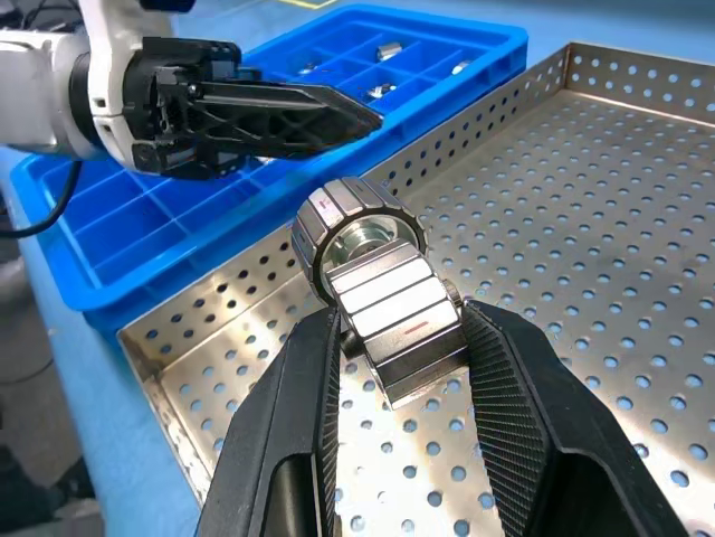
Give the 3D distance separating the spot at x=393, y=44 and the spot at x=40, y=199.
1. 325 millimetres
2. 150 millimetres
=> 1.
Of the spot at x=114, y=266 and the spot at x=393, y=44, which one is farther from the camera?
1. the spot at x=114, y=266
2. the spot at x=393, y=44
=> 2.
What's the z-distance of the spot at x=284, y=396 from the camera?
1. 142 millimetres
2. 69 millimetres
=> 2.
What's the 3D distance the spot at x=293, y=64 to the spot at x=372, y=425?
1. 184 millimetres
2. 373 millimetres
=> 2.
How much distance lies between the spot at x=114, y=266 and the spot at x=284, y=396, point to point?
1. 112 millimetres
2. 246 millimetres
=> 2.
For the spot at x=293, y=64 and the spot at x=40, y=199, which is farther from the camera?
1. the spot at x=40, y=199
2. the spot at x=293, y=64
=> 2.
